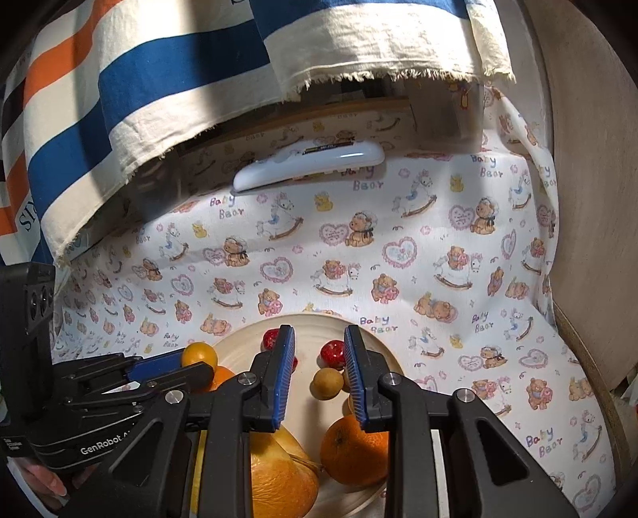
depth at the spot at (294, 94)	13.7 cm
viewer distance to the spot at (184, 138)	16.3 cm
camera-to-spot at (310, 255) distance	24.8 cm
